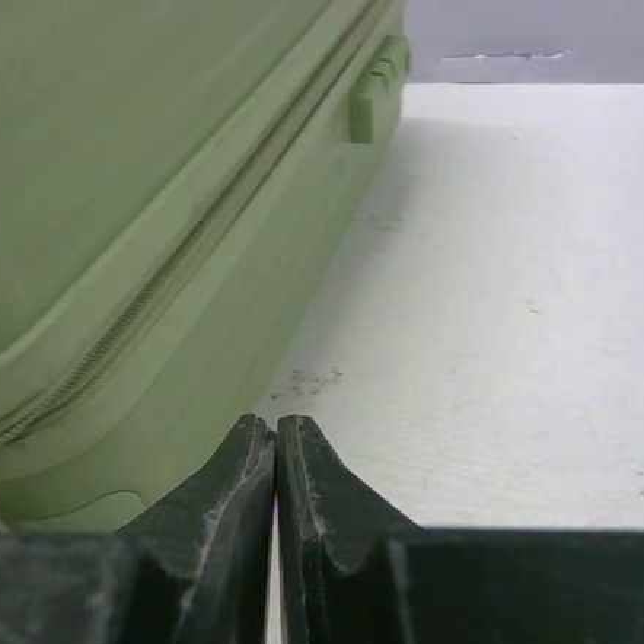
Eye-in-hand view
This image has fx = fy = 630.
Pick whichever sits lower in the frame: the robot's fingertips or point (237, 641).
point (237, 641)

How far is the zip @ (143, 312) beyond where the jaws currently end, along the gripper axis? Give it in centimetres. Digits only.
5.0

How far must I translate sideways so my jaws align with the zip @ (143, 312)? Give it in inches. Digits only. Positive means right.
-1.6

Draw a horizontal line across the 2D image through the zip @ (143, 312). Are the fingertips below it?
yes

